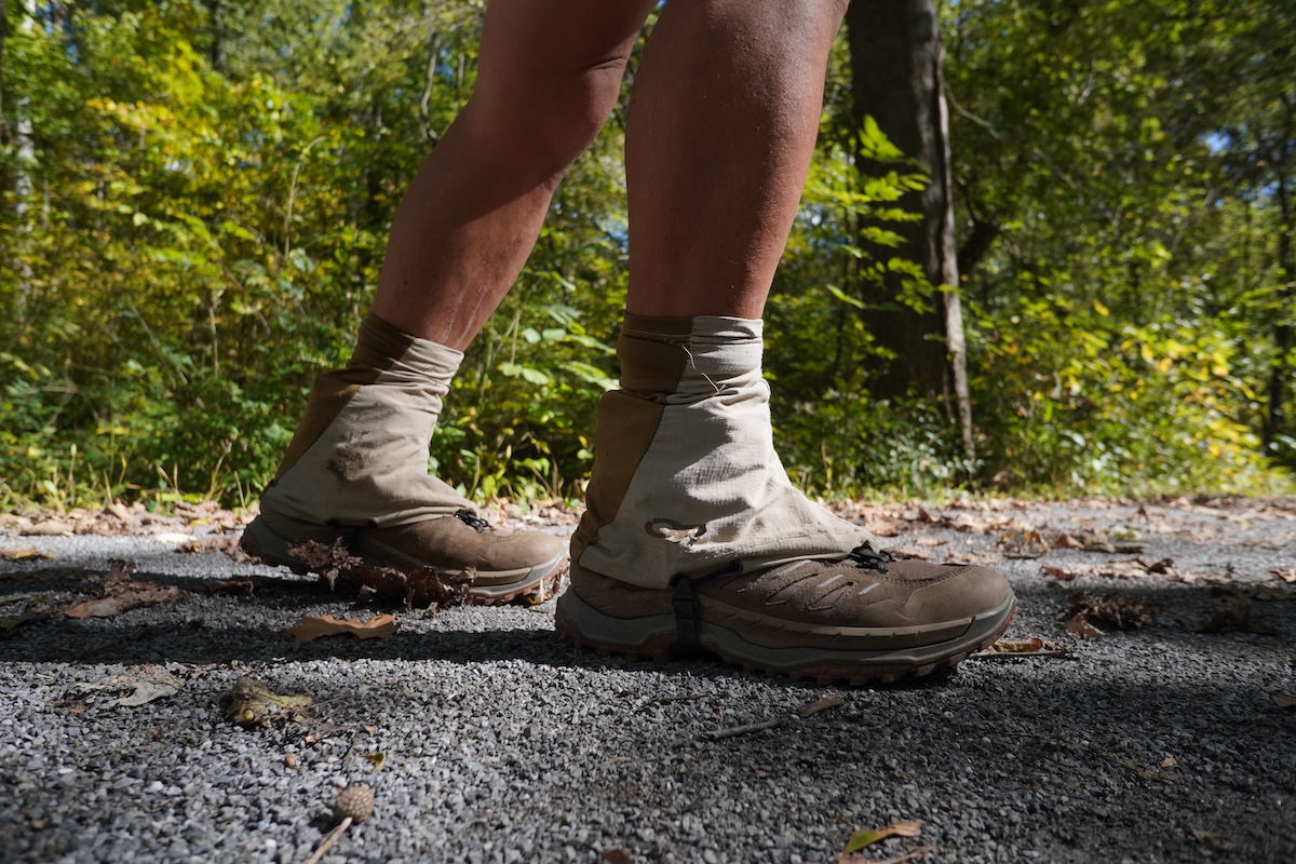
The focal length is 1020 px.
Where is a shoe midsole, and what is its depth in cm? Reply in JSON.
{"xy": [791, 648], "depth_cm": 63.6}
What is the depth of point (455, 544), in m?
0.83
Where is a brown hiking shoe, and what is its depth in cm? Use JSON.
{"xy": [798, 617], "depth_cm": 63.6}
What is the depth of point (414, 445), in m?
0.86
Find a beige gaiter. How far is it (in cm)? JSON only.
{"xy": [693, 462], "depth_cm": 66.2}
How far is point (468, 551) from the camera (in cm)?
82.5
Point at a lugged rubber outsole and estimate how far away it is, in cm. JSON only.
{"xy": [765, 658], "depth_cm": 64.0}
